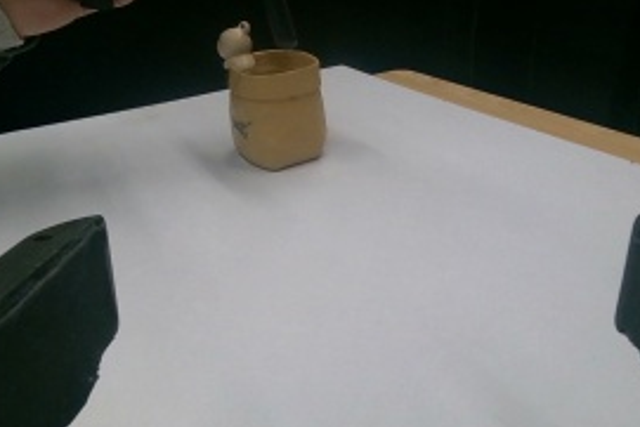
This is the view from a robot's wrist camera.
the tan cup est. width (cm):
7
